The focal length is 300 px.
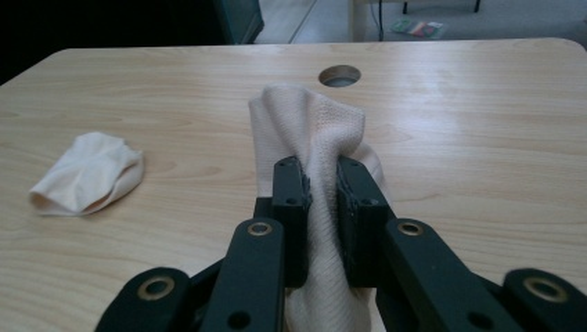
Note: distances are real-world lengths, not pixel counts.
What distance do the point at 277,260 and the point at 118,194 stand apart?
25.2cm

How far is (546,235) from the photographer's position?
18.9 cm

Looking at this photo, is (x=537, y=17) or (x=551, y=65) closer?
(x=551, y=65)

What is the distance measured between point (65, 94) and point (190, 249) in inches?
14.50

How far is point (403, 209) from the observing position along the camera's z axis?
0.22 meters

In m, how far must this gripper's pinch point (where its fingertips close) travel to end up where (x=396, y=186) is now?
0.14

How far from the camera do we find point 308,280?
0.08 m

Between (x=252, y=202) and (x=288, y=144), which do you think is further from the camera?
(x=252, y=202)

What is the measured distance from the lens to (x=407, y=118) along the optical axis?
286 millimetres

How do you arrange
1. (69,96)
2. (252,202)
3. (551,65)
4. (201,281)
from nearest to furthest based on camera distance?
(201,281) → (252,202) → (551,65) → (69,96)

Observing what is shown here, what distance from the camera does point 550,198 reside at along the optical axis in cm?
20.7

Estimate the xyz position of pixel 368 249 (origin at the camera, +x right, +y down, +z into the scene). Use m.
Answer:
(0.019, 0.021, 0.076)

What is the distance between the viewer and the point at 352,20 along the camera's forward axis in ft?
4.86

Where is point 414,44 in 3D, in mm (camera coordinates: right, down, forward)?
(154, -153, 380)

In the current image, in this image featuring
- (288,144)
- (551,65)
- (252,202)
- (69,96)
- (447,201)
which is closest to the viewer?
(288,144)

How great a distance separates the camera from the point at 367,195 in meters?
0.08

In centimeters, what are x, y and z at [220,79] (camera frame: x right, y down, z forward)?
(-9.4, -11.3, 39.3)

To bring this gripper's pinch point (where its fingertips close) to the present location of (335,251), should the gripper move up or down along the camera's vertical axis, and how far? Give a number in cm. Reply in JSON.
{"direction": "down", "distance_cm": 1.7}

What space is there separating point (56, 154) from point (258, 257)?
37.7 centimetres

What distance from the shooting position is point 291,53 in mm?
413

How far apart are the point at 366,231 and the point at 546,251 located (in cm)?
17.8

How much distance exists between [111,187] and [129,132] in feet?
0.35

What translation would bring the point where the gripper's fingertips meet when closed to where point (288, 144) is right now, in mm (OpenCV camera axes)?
(-11, -15, 11)

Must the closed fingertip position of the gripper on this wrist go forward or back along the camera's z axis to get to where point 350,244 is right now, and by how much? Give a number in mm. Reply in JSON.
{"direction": "back", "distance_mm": 35}

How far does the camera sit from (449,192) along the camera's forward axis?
22.2cm

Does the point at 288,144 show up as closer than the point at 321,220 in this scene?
No

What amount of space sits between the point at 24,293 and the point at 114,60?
1.308ft
